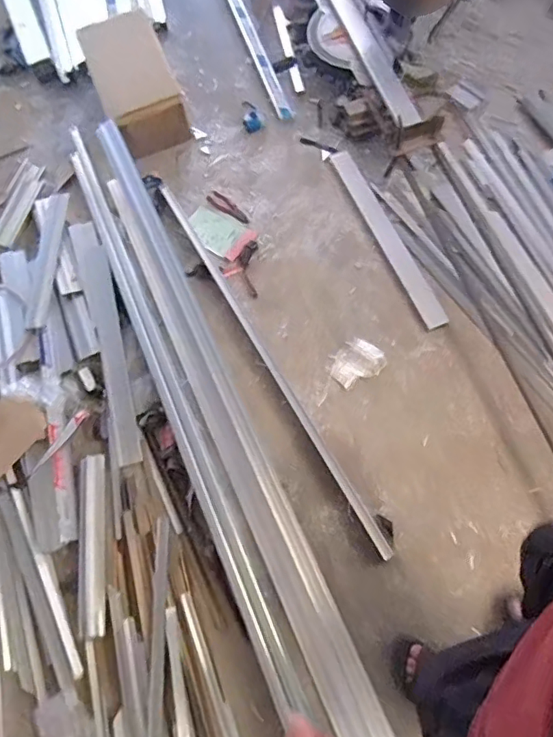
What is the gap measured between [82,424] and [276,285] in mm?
664

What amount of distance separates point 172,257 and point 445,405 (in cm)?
85.0

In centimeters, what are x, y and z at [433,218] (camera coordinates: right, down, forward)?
(46.4, -44.4, 159.3)

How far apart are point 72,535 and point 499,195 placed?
1.518 metres

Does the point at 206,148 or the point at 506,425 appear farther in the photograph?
the point at 206,148

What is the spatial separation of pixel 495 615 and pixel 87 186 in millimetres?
1667

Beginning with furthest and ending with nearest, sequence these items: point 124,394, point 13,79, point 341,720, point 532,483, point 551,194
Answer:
point 13,79 → point 551,194 → point 124,394 → point 532,483 → point 341,720

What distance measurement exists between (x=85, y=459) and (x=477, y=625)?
1.011 metres

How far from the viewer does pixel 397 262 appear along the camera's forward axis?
155.5cm

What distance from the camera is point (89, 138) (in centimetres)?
180.3

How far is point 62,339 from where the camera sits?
5.055ft

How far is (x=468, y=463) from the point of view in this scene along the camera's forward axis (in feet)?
4.383

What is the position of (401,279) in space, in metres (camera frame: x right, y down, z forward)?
(0.358, -0.256, 1.544)

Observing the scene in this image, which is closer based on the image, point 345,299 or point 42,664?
point 42,664

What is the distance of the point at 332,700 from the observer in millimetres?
1141

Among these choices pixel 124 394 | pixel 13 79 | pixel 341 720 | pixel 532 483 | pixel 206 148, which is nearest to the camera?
pixel 341 720

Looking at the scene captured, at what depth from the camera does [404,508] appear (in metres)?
1.308

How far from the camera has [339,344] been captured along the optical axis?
58.77 inches

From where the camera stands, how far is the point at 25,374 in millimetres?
1501

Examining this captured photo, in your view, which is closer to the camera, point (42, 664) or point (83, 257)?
point (42, 664)

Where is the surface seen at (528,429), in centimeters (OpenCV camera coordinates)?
(62.7, 15.1, 134.0)

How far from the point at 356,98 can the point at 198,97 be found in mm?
563

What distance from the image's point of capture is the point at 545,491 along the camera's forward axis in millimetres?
1283
